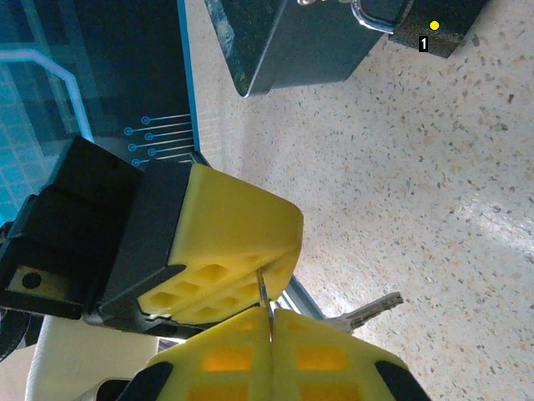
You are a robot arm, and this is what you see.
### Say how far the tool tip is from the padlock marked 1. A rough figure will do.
5 in

